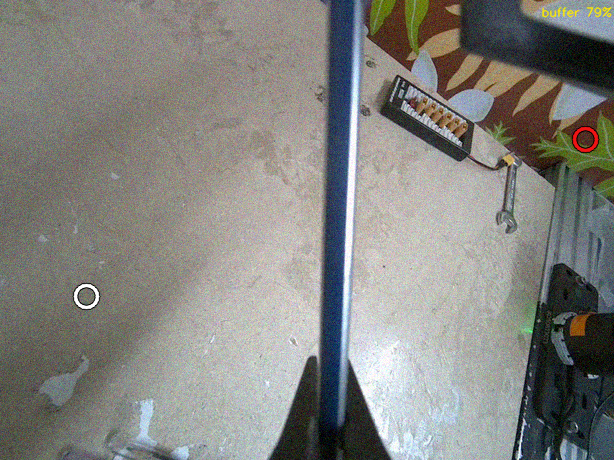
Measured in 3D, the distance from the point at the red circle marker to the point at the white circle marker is 68.4 cm.
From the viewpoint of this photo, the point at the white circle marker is 22.4 cm away.
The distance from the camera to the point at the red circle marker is 38.8 cm.
